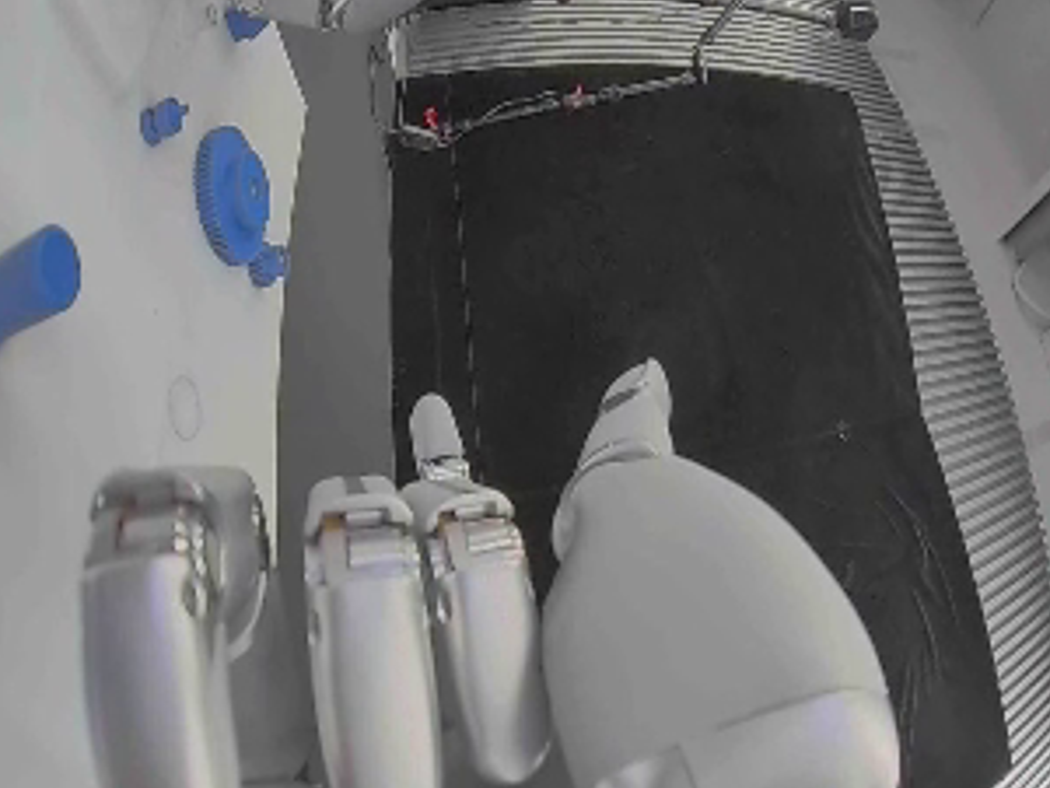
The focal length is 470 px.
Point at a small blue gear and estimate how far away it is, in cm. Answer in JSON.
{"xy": [232, 190], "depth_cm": 19.5}
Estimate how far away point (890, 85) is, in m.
1.456
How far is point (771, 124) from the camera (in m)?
1.142
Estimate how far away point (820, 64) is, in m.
1.322
